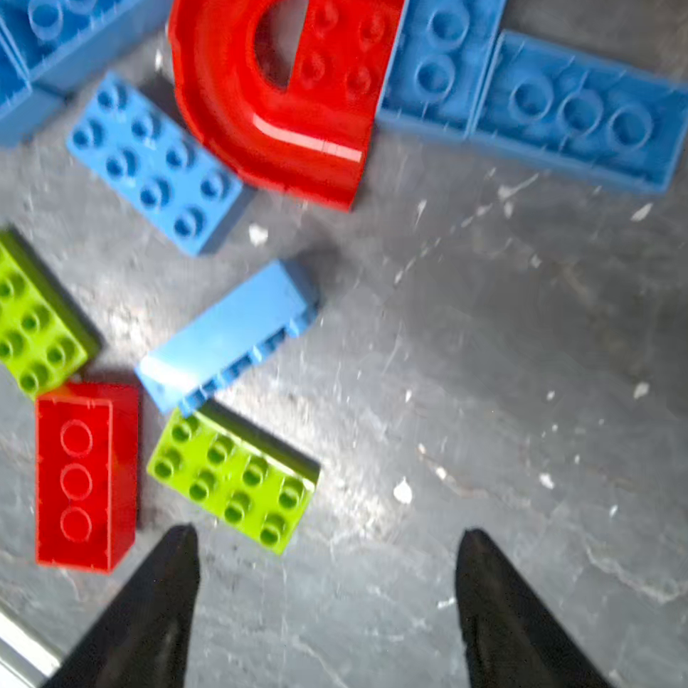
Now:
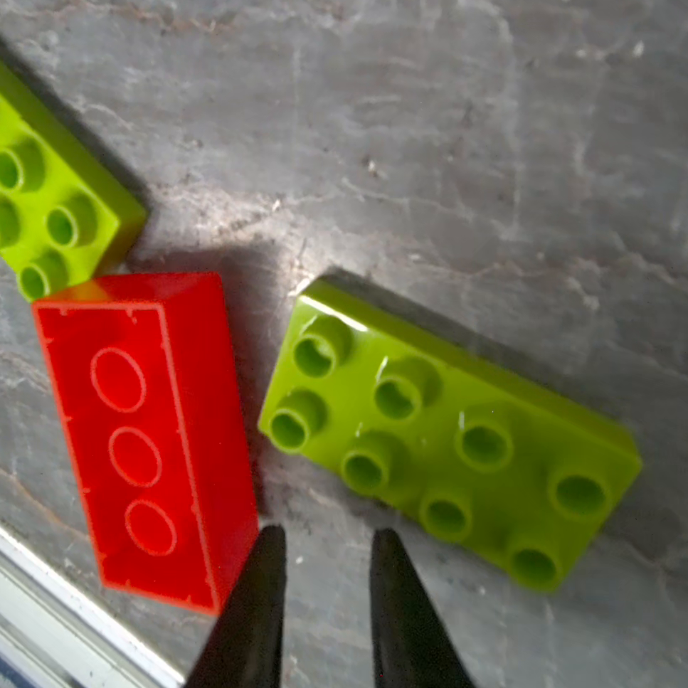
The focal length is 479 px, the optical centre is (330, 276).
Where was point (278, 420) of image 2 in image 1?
[159, 465]
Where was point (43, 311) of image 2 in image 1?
[42, 400]
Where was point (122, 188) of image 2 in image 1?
[88, 335]
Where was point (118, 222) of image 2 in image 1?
[85, 355]
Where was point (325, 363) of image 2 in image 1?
[186, 436]
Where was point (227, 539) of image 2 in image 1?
[119, 531]
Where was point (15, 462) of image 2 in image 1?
out of view
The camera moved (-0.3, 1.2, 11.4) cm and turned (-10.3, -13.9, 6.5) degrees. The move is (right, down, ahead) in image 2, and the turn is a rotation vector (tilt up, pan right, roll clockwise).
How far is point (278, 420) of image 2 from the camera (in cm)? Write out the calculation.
Same point in image 1: (159, 465)
Lens distortion: small, but non-square pixels can throw off triangulation
Depth by eye ≈ 9.3 cm
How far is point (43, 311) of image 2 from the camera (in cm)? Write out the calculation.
Same point in image 1: (42, 400)
Lens distortion: small, but non-square pixels can throw off triangulation
Depth by eye ≈ 9.2 cm
